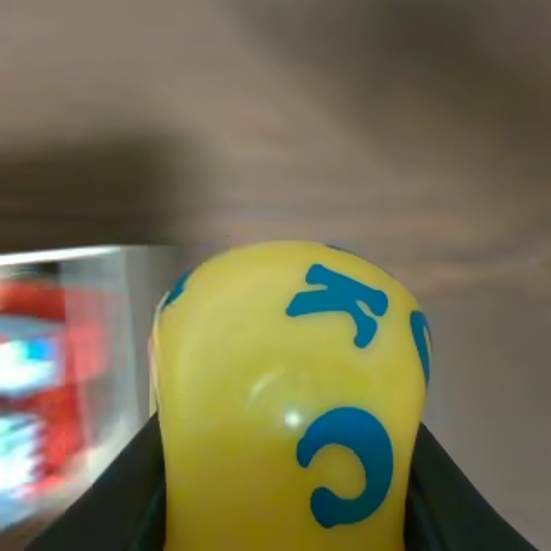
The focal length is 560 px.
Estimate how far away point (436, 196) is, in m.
0.313
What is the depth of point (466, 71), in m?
0.315
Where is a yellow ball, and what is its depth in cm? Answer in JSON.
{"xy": [290, 356], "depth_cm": 6.8}
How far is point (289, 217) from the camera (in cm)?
31.5
